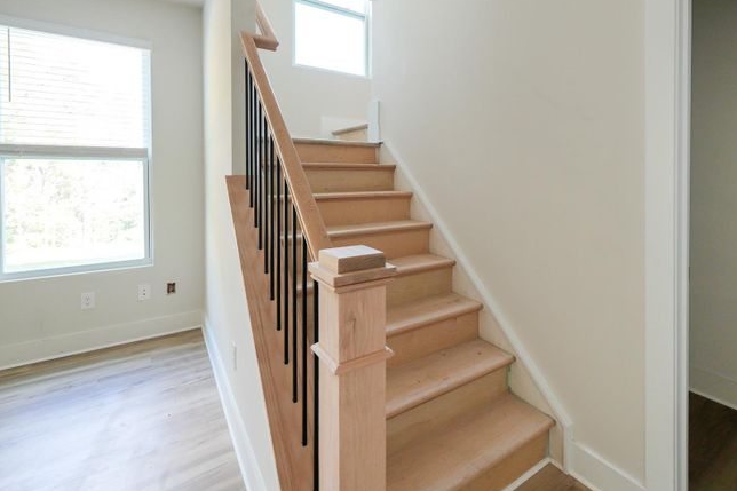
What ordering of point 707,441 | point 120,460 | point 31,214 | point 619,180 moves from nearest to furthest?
1. point 619,180
2. point 707,441
3. point 120,460
4. point 31,214

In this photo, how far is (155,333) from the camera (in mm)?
3433

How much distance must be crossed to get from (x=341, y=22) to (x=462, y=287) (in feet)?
10.0

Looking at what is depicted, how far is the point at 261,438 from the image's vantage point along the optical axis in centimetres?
159

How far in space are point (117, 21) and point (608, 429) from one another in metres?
3.97

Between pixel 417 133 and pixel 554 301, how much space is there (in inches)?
53.8

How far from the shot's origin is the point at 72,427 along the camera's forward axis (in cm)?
234

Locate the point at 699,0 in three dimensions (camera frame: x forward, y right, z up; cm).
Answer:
(176, 175, 129)

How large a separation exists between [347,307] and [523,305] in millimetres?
1197

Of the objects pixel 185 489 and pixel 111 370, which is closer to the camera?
pixel 185 489

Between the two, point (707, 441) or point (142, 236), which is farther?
point (142, 236)

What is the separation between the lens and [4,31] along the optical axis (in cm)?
283

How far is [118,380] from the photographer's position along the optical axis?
279 cm

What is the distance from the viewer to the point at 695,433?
1781mm

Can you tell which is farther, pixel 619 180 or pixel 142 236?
pixel 142 236

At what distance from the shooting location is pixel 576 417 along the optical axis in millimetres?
1585

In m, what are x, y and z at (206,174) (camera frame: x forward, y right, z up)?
(3.26, -1.23, 0.57)

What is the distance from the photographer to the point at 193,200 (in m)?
3.48

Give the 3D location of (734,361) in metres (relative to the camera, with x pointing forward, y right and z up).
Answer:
(1.89, 1.95, -0.62)

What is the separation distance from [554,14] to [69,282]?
3512mm

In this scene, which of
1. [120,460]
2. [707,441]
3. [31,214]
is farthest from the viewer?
[31,214]

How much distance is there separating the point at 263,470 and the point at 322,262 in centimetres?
106

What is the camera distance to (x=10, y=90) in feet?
9.42
